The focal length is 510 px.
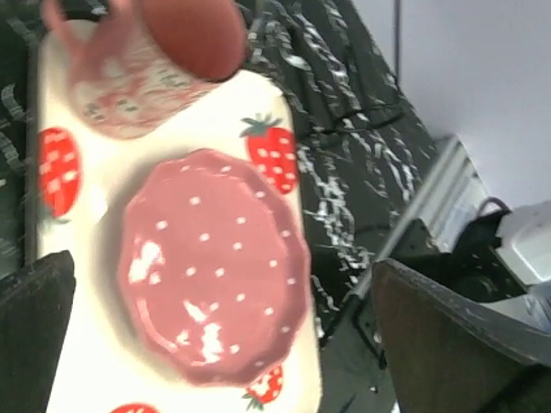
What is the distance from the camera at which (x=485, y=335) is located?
94mm

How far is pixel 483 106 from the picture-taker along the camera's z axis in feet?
2.546

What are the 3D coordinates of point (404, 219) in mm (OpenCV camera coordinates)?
(164, 17, 667)

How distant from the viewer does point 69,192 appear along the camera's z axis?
14.21 inches

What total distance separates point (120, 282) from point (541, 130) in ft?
2.150

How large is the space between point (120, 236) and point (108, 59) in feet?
0.433

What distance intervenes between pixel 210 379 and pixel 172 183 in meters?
0.158

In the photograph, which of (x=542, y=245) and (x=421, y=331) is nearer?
(x=421, y=331)

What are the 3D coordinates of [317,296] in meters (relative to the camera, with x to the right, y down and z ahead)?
(0.041, 0.091, 0.523)

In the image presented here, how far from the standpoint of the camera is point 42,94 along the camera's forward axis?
35.8cm

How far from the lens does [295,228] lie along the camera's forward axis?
19.05 inches

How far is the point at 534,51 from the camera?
0.703 meters

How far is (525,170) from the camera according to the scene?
802 millimetres

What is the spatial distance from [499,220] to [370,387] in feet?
0.704

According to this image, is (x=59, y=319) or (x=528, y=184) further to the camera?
(x=528, y=184)

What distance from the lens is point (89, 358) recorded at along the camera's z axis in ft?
1.120

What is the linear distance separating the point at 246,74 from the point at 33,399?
42.9 cm

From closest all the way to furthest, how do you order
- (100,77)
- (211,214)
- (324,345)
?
(100,77) < (211,214) < (324,345)

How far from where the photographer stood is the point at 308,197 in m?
0.548

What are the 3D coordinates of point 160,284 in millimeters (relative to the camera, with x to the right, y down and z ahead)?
(-88, 60, 385)

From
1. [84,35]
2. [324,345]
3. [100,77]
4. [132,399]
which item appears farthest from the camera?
[324,345]

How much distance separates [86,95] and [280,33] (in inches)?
11.40

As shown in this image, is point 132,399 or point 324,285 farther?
point 324,285
